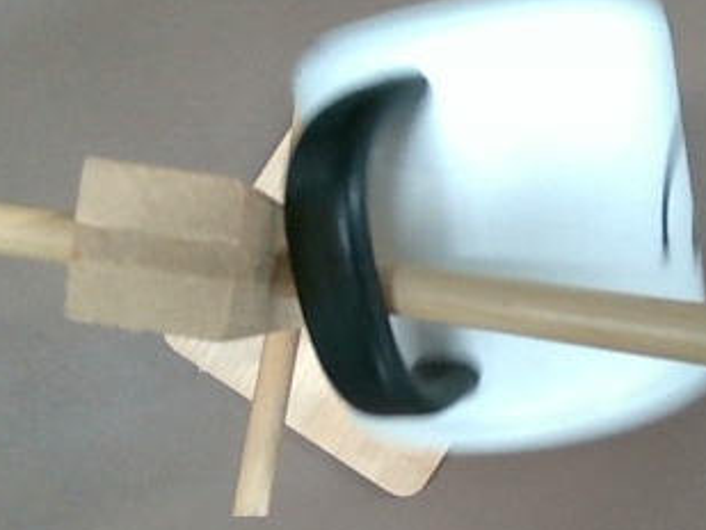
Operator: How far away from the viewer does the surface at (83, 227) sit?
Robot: Roughly 13.2 cm.
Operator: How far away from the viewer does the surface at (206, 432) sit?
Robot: Roughly 48.1 cm.
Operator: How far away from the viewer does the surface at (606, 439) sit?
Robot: Roughly 45.6 cm.
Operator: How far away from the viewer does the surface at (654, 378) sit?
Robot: Roughly 18.4 cm.
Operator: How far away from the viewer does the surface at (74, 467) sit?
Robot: Roughly 48.9 cm.
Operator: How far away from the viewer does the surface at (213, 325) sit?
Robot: Roughly 14.0 cm.
